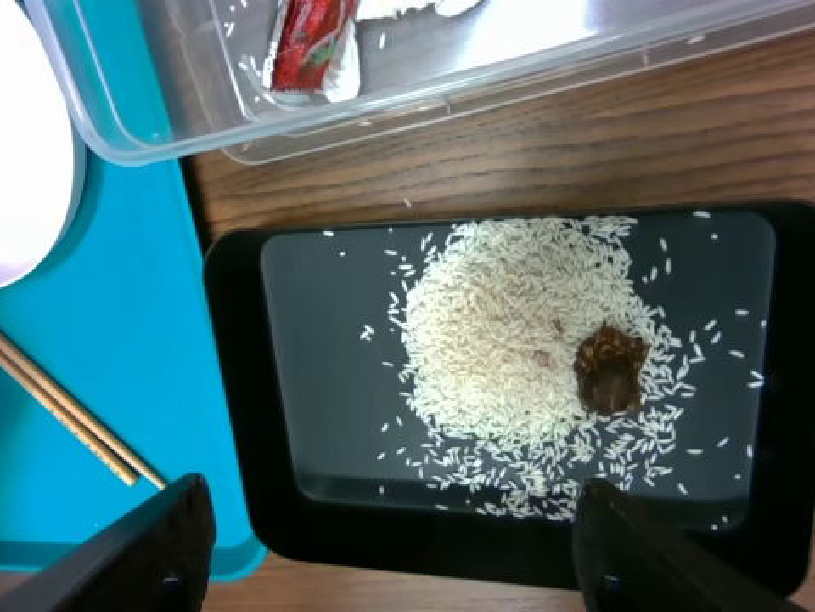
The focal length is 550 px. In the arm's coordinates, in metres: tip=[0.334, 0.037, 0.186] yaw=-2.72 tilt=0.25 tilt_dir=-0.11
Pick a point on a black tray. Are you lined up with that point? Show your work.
Black tray: at (299, 286)
Going straight down, the gripper lands at: (475, 263)
Offset right in the image: about -0.094 m
Offset up in the image: about -0.019 m
Image right, in the arm's axes = (cos(yaw), sin(yaw)) = (cos(-2.72), sin(-2.72)) = (-0.912, -0.409)
Image up, in the arm's axes = (-sin(yaw), cos(yaw)) = (0.409, -0.912)
Move = offset right * image right + offset up * image up = -0.094 * (-0.912, -0.409) + (-0.019) * (0.409, -0.912) = (0.078, 0.056) m
New position = tip + move = (0.334, 0.037) + (0.078, 0.056) = (0.412, 0.093) m
Distance to move = sqrt(0.078^2 + 0.056^2) = 0.096 m
Lined up (within 0.02 m)? 0.096 >= 0.02, so no
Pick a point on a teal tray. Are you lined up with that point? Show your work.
Teal tray: at (9, 490)
Going straight down, the gripper lands at: (475, 263)
Offset right in the image: about -0.332 m
Offset up in the image: about -0.191 m
Image right, in the arm's axes = (cos(yaw), sin(yaw)) = (cos(-2.72), sin(-2.72)) = (-0.912, -0.409)
Image up, in the arm's axes = (-sin(yaw), cos(yaw)) = (0.409, -0.912)
Move = offset right * image right + offset up * image up = -0.332 * (-0.912, -0.409) + (-0.191) * (0.409, -0.912) = (0.225, 0.310) m
New position = tip + move = (0.334, 0.037) + (0.225, 0.310) = (0.559, 0.347) m
Distance to move = sqrt(0.225^2 + 0.310^2) = 0.383 m
Lined up (within 0.02 m)? 0.383 >= 0.02, so no
